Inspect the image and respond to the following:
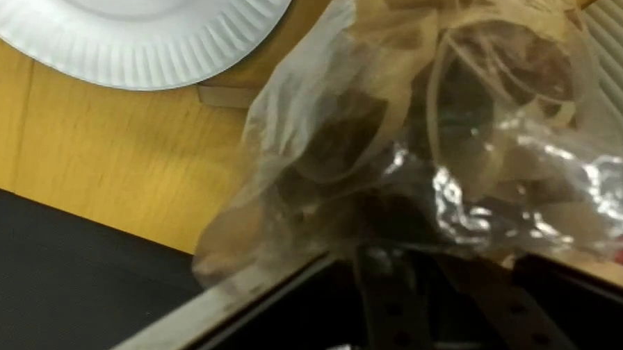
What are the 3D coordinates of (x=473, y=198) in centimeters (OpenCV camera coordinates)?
(3.6, 0.5, 11.3)

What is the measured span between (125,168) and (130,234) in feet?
0.265

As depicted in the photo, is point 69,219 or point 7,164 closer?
point 7,164

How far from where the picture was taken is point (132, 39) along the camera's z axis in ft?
1.065

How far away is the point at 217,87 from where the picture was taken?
0.339 m

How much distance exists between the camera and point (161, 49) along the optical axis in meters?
0.324

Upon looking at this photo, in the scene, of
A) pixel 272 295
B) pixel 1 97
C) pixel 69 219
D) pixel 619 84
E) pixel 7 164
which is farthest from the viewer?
pixel 69 219

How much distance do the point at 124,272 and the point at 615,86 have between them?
405 millimetres

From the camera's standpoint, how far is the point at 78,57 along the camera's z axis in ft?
1.076

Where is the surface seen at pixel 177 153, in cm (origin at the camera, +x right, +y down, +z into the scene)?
(-10.3, -1.7, 39.2)

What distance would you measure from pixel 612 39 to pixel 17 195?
44.5 cm

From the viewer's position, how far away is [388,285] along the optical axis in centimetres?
10.7

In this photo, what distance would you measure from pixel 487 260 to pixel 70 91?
331 mm

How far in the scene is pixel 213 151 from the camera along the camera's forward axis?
1.272 ft

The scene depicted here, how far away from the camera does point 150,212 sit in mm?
435

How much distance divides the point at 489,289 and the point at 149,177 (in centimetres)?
34.8

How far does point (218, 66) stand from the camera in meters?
0.320

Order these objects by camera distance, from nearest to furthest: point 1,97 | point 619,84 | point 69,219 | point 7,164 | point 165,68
point 619,84 < point 165,68 < point 1,97 < point 7,164 < point 69,219

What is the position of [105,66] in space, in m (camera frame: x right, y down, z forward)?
(-0.134, -0.071, 0.330)

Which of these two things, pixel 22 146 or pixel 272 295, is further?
pixel 22 146

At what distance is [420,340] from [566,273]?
0.048 metres

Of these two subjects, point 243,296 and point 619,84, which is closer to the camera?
point 243,296

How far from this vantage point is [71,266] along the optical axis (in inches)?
17.55
